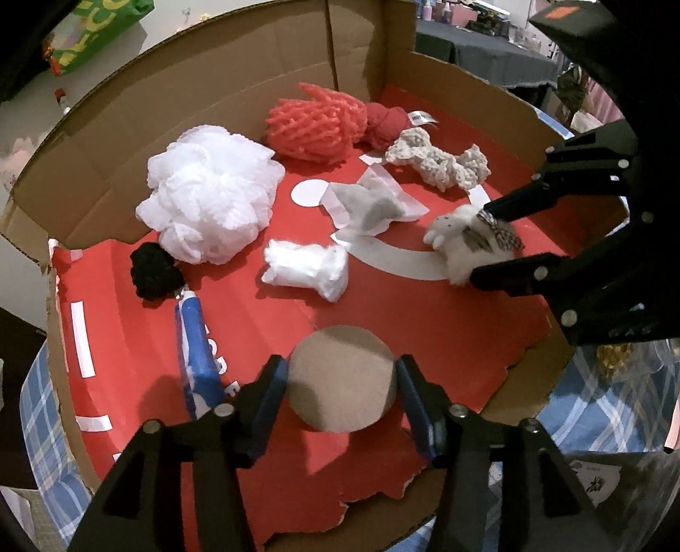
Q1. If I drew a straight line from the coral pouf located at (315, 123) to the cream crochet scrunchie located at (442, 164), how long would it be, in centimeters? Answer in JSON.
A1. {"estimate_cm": 9.5}

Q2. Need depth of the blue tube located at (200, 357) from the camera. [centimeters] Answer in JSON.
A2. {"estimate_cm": 12.1}

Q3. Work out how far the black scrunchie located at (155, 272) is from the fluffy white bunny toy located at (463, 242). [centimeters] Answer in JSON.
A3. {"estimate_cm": 19.4}

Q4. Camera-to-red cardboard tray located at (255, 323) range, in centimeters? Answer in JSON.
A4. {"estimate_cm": 14.4}

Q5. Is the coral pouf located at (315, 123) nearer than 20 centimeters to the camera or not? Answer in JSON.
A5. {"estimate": true}

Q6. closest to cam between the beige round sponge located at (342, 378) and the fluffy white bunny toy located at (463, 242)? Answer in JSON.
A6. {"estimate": "beige round sponge"}

